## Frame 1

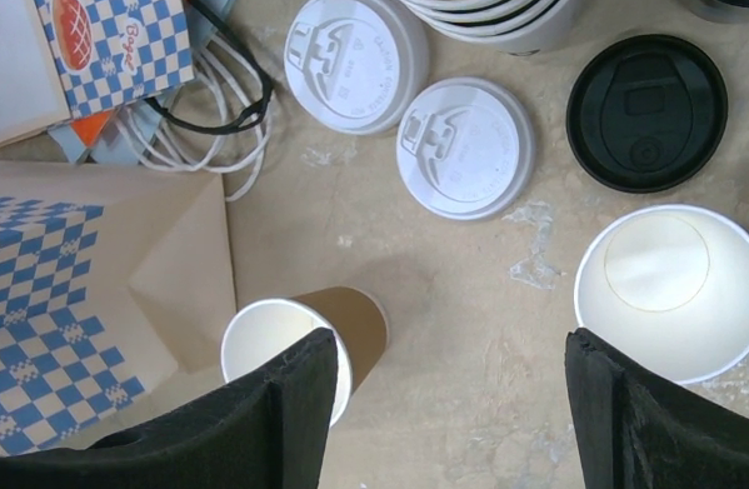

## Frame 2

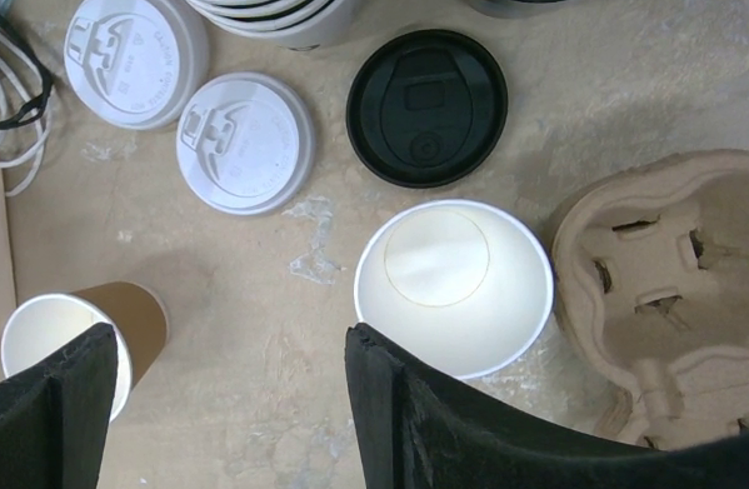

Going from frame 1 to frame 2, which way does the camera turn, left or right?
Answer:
right
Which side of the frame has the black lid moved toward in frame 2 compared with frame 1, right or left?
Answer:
left
